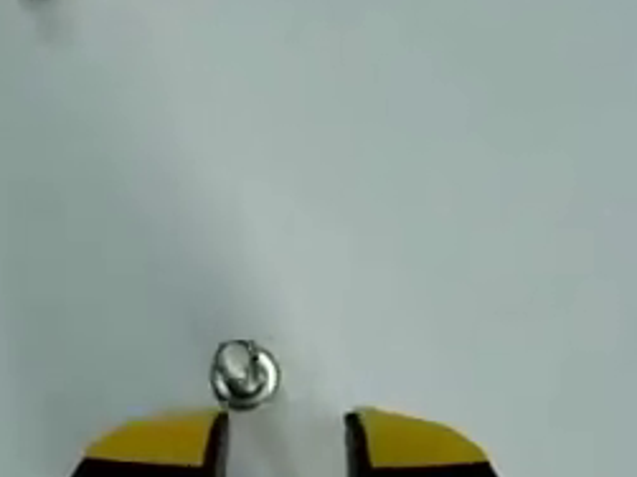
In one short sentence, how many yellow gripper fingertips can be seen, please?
Two yellow gripper fingertips can be seen.
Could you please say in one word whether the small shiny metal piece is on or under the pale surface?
On
Please report the distance between the lens and the washer at (244, 376). Round it. Write numbers in words.
sixteen centimetres
will need to grip the washer at (244, 376), how wide is it
Round it. Write numbers in words.
two centimetres
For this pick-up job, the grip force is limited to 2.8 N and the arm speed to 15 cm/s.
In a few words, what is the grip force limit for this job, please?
2.8 N
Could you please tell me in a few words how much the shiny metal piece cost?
Sorry, the photo can't show that.
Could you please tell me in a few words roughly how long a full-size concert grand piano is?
About 2.7 metres
